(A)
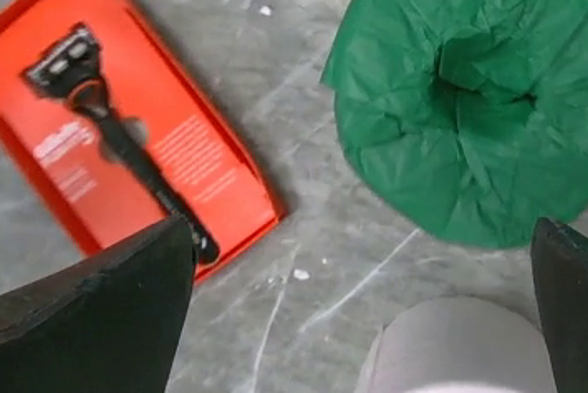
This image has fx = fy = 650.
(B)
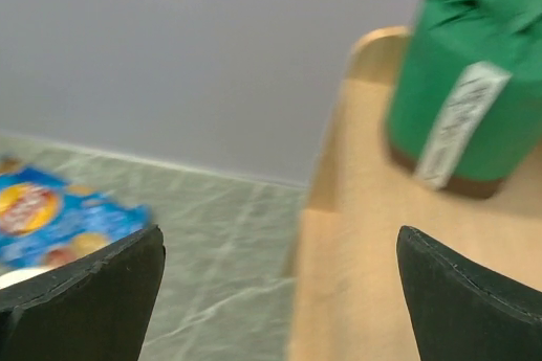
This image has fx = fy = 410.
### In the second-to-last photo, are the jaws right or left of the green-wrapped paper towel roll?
left

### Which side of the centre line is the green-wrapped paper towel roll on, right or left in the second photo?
right

